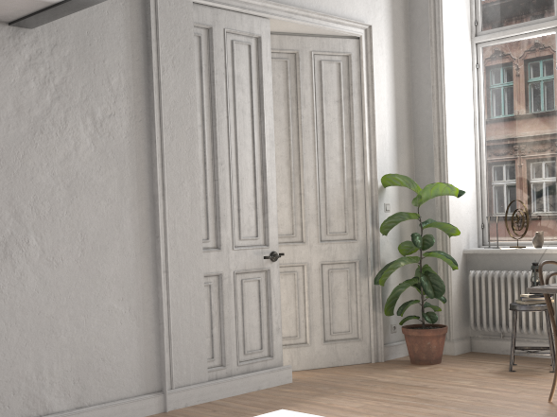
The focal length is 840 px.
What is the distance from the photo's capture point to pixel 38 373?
16.3 ft

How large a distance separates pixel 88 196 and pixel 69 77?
2.43ft

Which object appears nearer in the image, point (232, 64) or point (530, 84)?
point (232, 64)

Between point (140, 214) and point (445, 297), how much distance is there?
3.22 meters

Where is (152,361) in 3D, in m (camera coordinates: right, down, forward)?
(-0.84, 1.02, 5.56)

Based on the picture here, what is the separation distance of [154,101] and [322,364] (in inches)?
109

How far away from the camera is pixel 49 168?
5.09 m

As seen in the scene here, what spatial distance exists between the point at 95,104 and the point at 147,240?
3.10ft

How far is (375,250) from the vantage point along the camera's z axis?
7.28 metres

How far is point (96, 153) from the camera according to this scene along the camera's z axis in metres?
5.33

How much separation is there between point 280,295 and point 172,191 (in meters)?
1.31

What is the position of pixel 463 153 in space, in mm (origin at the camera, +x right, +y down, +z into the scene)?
(1697, -500, 7705)

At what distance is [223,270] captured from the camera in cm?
607

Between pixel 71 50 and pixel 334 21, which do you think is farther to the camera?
pixel 334 21

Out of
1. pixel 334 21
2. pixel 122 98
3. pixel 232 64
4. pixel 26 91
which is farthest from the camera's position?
pixel 334 21

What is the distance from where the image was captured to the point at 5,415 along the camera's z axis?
15.8 feet

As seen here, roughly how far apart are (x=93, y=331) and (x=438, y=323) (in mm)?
3527

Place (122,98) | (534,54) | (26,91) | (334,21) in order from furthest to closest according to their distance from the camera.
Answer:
(534,54) → (334,21) → (122,98) → (26,91)

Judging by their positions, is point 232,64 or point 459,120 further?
point 459,120

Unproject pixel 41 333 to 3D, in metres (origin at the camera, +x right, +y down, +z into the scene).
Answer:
(-1.42, 0.75, 4.99)

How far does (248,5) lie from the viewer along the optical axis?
633 cm

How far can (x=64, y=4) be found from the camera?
14.9 feet

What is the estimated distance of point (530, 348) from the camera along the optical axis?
269 inches
